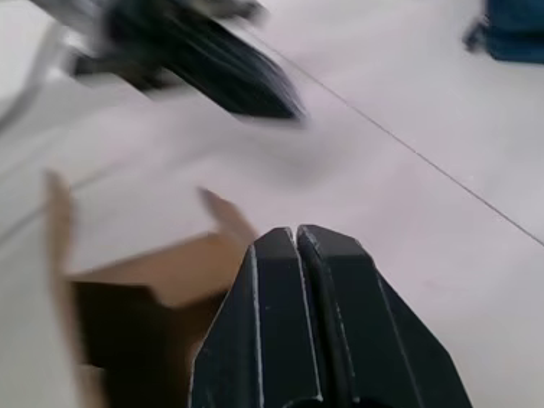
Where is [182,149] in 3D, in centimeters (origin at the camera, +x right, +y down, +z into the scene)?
(-5.8, -3.5, 35.9)

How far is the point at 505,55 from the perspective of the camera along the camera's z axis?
41.1 centimetres

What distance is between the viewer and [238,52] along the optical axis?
0.257 m

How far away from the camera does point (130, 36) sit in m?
0.257

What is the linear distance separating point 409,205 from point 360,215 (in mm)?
28

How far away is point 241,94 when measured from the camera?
0.257 meters

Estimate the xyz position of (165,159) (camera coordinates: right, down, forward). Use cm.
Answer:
(-6.8, -2.8, 35.3)

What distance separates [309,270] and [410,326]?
0.016 meters

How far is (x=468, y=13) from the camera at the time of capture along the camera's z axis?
466 millimetres

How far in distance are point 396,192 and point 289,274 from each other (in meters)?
0.255

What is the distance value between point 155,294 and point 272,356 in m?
0.139

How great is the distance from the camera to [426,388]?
62mm

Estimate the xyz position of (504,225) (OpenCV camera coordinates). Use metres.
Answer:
(0.118, 0.011, 0.293)

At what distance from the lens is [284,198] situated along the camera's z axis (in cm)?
32.1

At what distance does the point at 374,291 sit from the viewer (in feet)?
0.235

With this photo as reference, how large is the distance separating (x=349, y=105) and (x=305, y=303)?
33.0 centimetres

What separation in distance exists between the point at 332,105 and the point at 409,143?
6.3 cm

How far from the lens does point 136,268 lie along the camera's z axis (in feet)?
0.666
